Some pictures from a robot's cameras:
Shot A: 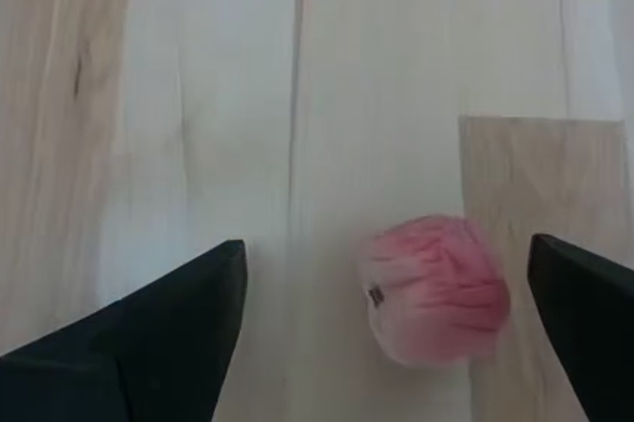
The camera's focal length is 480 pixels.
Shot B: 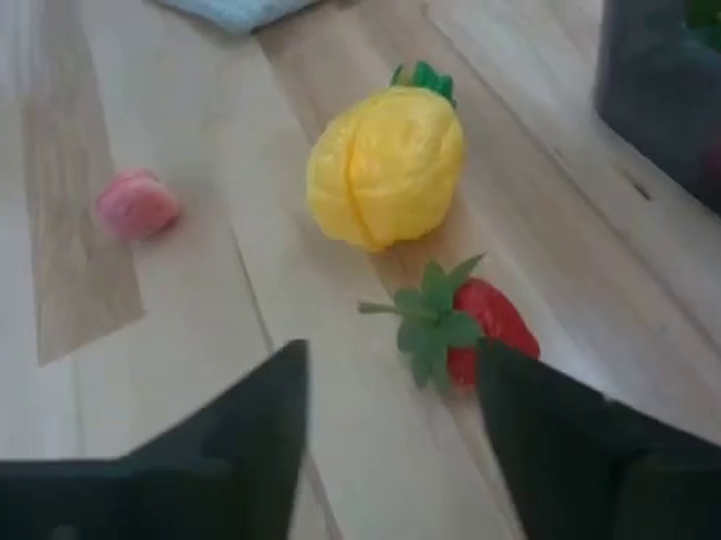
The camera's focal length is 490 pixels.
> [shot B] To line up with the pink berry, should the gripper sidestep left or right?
left
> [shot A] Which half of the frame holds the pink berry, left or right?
right
